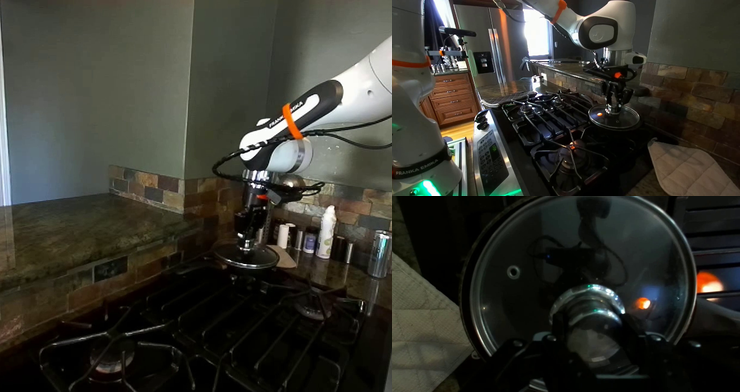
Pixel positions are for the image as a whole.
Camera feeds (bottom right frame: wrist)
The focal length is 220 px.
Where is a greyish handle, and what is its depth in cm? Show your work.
Pixel: (716, 314)
Endpoints: (712, 302), (712, 334)
Apparent size = 334 - 302 = 32 px
True size ~ 3.1 cm
Depth = focal length * true size / apparent size = 220 * 3.1 / 32 = 21.3 cm
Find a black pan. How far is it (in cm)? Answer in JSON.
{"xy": [465, 289], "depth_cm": 17.6}
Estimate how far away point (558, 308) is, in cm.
16.9
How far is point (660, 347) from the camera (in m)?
0.115
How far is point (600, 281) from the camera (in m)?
0.179
